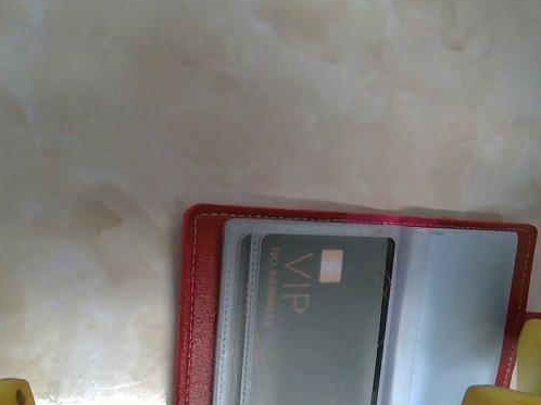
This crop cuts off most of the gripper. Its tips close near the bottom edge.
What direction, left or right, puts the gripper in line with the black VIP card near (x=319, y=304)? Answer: right
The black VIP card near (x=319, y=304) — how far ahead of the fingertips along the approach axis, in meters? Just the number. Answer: 0.051
